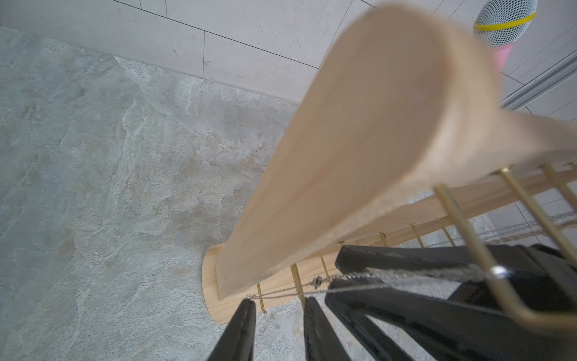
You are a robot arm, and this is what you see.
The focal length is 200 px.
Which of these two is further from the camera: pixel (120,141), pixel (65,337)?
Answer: pixel (120,141)
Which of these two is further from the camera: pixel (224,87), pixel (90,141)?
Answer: pixel (224,87)
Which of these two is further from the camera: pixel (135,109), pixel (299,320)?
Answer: pixel (135,109)
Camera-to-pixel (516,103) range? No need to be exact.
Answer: 53 cm
